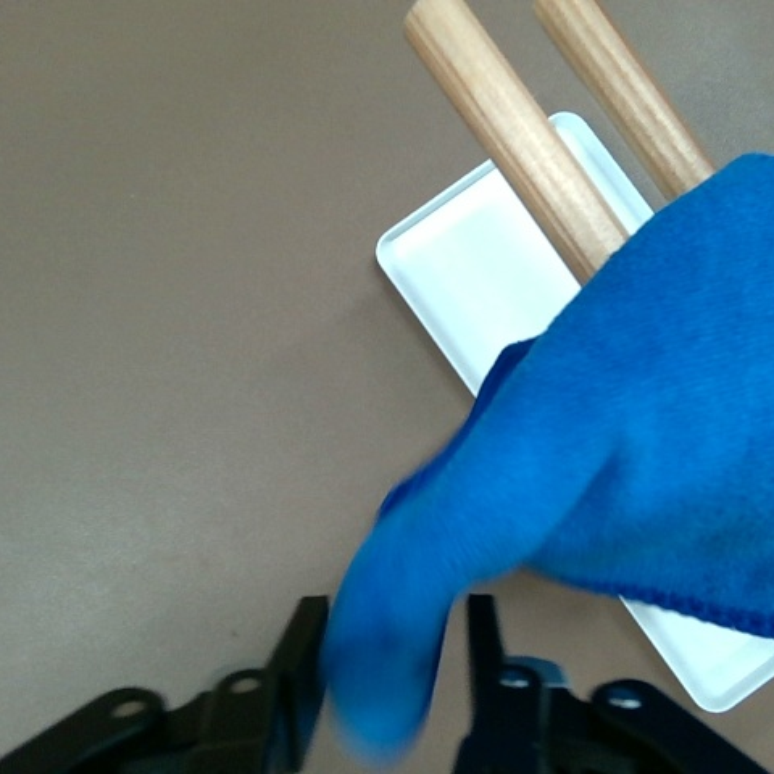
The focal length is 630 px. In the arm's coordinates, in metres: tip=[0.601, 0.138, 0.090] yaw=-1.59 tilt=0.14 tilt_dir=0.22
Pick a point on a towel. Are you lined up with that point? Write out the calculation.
Towel: at (713, 447)
Where the gripper would land: (397, 630)
Gap right in the image ≈ 0.062 m
Gap up in the image ≈ 0.049 m
Image right, in the arm's axes = (cos(yaw), sin(yaw)) = (cos(-1.59), sin(-1.59)) = (-0.019, -1.000)
Image up, in the arm's axes = (-sin(yaw), cos(yaw)) = (1.000, -0.019)
Move = gap right * image right + gap up * image up = 0.062 * (-0.019, -1.000) + 0.049 * (1.000, -0.019) = (0.048, -0.063) m
New position = tip + move = (0.601, 0.138) + (0.048, -0.063) = (0.649, 0.075) m
Length of the move = sqrt(0.048^2 + (-0.063)^2) = 0.079 m
Lined up (within 0.02 m)? 0.079 >= 0.02, so no
